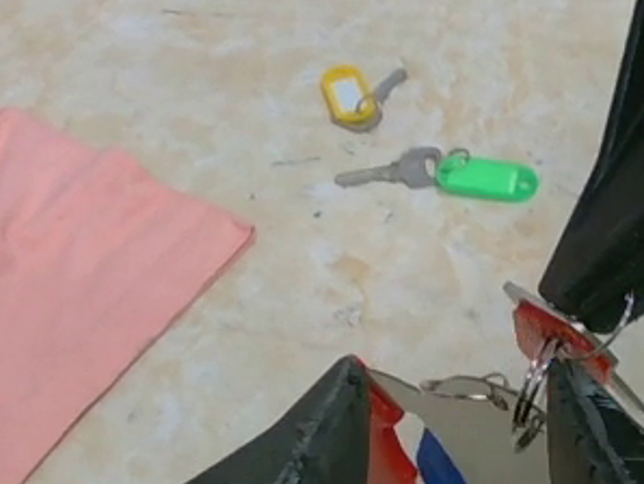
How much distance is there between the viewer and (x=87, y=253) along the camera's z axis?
0.402 m

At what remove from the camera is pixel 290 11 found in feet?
1.685

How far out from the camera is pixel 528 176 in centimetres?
39.3

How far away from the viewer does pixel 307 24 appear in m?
0.503

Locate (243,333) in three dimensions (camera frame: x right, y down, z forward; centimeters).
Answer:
(-3.2, 3.9, 36.3)

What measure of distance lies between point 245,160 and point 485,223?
0.128 metres

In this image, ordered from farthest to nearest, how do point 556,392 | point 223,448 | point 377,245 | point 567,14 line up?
point 567,14, point 377,245, point 223,448, point 556,392

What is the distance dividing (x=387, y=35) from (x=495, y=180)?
135mm

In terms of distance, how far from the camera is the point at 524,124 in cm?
41.8

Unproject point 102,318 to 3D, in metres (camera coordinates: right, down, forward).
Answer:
(-0.092, 0.033, 0.378)

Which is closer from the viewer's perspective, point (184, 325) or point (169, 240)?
point (184, 325)

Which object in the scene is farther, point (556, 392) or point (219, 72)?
point (219, 72)

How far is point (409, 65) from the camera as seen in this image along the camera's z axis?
463 millimetres

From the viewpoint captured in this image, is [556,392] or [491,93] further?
[491,93]

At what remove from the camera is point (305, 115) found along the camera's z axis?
449mm

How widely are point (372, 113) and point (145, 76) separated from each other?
0.137m

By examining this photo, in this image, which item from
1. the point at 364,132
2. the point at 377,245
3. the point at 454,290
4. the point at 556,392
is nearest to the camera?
the point at 556,392

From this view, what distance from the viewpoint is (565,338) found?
149 millimetres

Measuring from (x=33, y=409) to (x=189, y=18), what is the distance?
26.6 centimetres

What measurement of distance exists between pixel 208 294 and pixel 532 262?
14.2 centimetres

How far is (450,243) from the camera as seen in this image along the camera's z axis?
37.5cm

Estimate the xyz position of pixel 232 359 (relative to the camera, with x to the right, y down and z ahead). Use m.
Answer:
(-0.036, 0.049, 0.355)

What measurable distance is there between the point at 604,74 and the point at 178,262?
0.779ft
